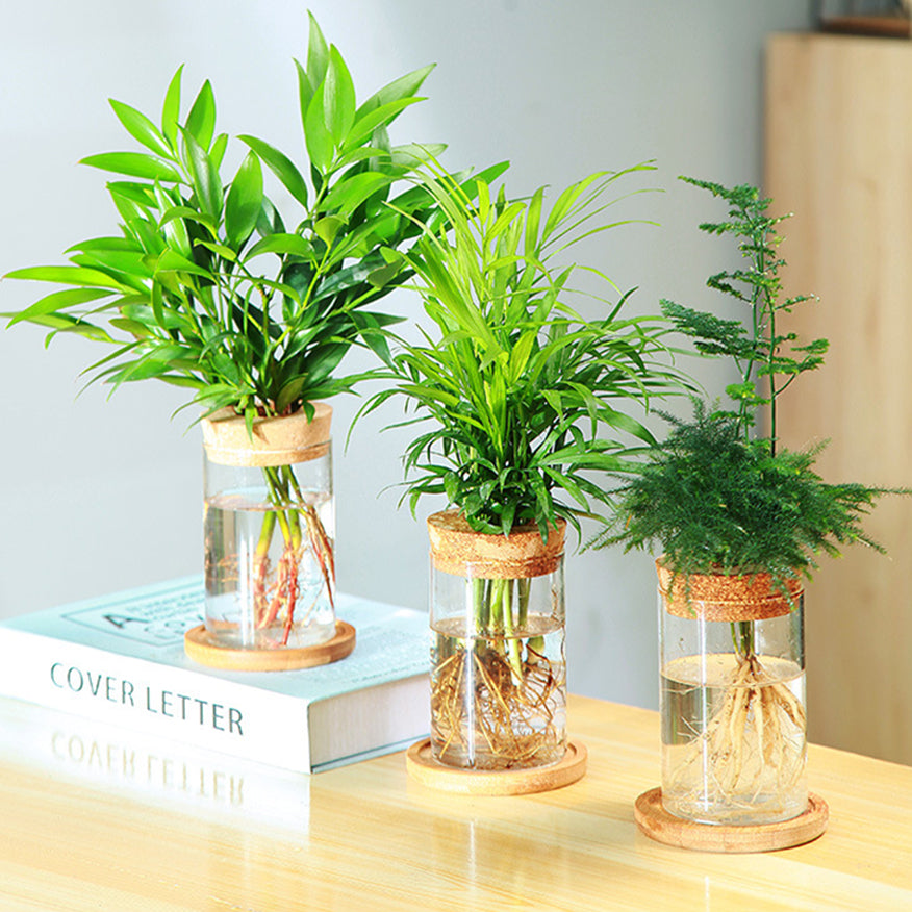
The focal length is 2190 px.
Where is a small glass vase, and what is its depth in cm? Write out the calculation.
Location: (497, 646)
Edge pixels: (492, 535), (503, 768)
Apparent size = sqrt((503 - 492)**2 + (768 - 535)**2) = 233 px
Physical size ~ 12.1 cm
Distance from the camera = focal length * physical size / apparent size = 2190 * 12.1 / 233 = 113.7 cm
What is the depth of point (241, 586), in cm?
123.3
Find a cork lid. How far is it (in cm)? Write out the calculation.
Location: (726, 594)
Edge pixels: (659, 590), (798, 599)
Apparent size = sqrt((798 - 659)**2 + (599 - 590)**2) = 139 px
Physical size ~ 6.6 cm
Distance from the camera = focal length * physical size / apparent size = 2190 * 6.6 / 139 = 104.0 cm
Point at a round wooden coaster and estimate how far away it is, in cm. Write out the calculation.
Location: (727, 832)
Edge pixels: (637, 826), (822, 830)
Apparent size = sqrt((822 - 637)**2 + (830 - 826)**2) = 185 px
Physical size ~ 9.0 cm
Distance from the camera = focal length * physical size / apparent size = 2190 * 9.0 / 185 = 106.5 cm
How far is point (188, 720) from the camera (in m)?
1.22
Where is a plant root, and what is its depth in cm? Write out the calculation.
Location: (744, 743)
Edge pixels: (700, 804), (786, 685)
Apparent size = sqrt((786 - 700)**2 + (804 - 685)**2) = 147 px
Physical size ~ 7.1 cm
Distance from the camera = focal length * physical size / apparent size = 2190 * 7.1 / 147 = 105.8 cm
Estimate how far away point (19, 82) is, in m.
1.46
